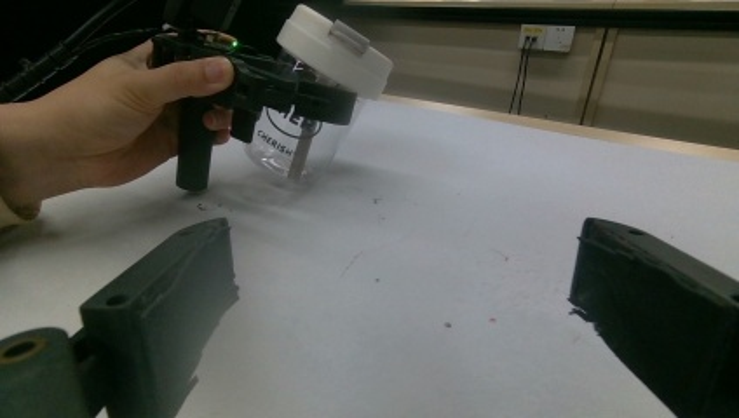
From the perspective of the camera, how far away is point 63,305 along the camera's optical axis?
0.199 meters

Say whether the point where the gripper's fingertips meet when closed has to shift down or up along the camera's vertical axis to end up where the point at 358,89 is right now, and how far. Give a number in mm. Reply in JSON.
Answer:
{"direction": "up", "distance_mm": 86}

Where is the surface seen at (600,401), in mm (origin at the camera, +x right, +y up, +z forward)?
(90, -75, 145)

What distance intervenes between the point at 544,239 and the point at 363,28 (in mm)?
1604

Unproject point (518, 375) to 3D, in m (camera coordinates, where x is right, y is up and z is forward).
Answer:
(0.062, -0.069, 0.156)

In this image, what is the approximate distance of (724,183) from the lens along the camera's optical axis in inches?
11.40

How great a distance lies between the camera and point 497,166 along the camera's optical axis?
12.87 inches

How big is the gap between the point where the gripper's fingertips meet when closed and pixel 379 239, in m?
0.129

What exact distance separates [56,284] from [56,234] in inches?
2.51

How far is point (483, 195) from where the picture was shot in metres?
0.284

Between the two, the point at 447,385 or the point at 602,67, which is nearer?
the point at 447,385

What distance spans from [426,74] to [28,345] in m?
1.669

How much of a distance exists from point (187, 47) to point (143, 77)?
0.030m

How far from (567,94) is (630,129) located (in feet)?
0.799

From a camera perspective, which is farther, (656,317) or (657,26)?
(657,26)

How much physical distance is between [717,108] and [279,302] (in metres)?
1.529

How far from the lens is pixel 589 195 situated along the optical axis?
11.01 inches

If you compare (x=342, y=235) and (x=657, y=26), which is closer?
(x=342, y=235)

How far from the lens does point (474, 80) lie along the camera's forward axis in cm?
150.5

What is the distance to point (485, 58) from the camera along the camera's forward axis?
144.5cm

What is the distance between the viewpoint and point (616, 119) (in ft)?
4.358

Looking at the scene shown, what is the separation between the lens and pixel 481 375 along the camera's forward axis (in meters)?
0.157

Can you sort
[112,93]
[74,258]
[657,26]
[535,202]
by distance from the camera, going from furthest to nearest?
1. [657,26]
2. [535,202]
3. [74,258]
4. [112,93]

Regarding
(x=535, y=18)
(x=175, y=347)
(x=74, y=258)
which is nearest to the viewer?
(x=175, y=347)

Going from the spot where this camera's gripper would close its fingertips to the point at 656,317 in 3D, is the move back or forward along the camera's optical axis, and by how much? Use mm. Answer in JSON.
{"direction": "back", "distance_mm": 43}

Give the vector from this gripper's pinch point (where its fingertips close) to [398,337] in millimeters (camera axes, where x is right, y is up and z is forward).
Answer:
(5, -53, 62)

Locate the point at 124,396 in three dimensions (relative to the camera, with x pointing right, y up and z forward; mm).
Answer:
(-39, -30, 60)
